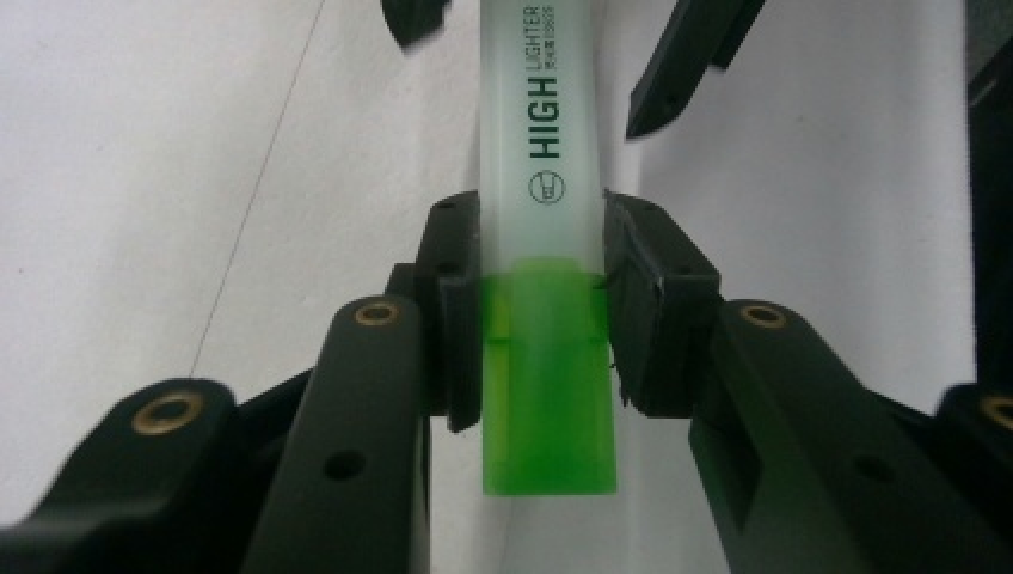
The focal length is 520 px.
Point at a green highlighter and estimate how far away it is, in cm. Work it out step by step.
Pixel: (545, 400)
Edge pixels: (484, 248), (601, 246)
Size in pixels = sqrt((601 - 484)**2 + (248 - 246)**2) = 117 px
True size ~ 2.1 cm
Distance from the camera = focal length * true size / size in pixels = 520 * 2.1 / 117 = 9.3 cm
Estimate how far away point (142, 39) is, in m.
0.168
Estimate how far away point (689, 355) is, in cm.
8.0
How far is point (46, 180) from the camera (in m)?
0.155
